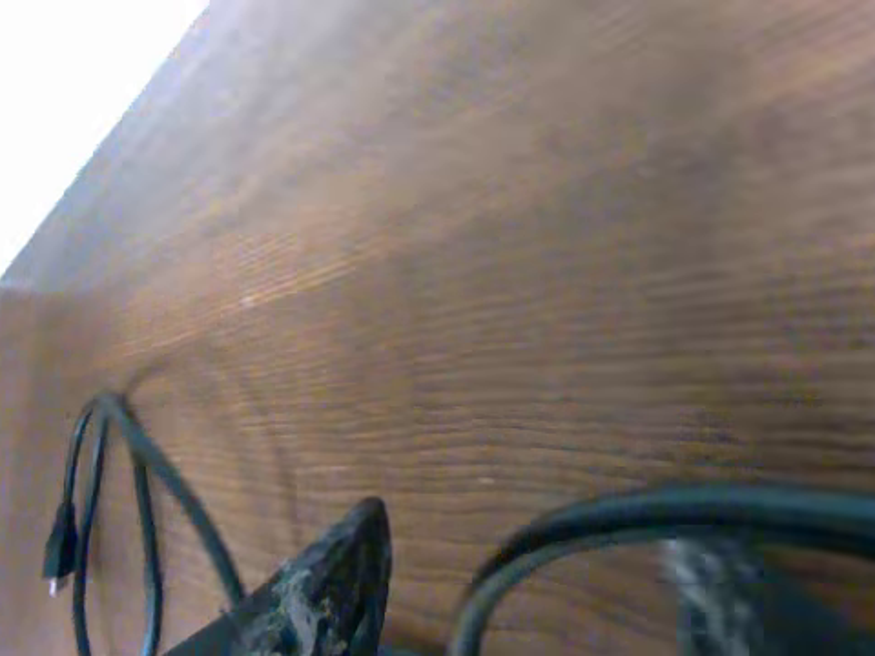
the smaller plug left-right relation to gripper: left
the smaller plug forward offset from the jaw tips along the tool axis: 21.1 cm
